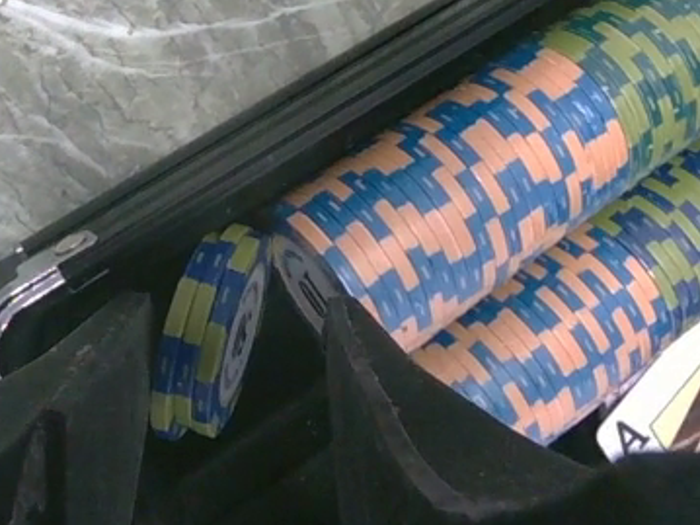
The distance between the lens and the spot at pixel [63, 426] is 8.8 cm.
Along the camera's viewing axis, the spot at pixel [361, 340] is 12.0 cm out.
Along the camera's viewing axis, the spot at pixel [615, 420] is 22.5 cm out.
